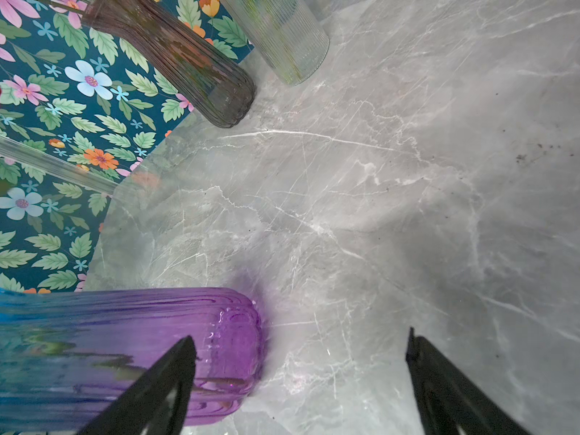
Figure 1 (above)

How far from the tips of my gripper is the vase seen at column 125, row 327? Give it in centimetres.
14.5 cm
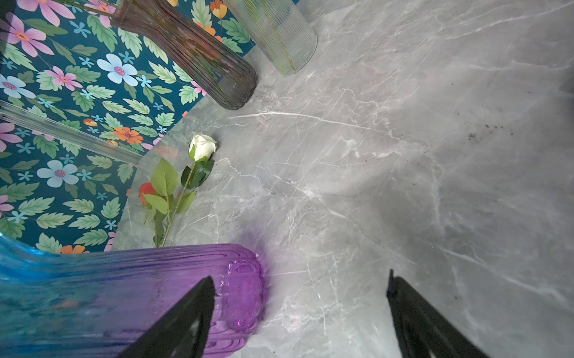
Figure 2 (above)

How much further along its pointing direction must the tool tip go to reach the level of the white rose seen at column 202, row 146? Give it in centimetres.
32.1 cm
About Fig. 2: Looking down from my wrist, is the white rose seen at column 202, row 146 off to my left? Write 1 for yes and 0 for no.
1
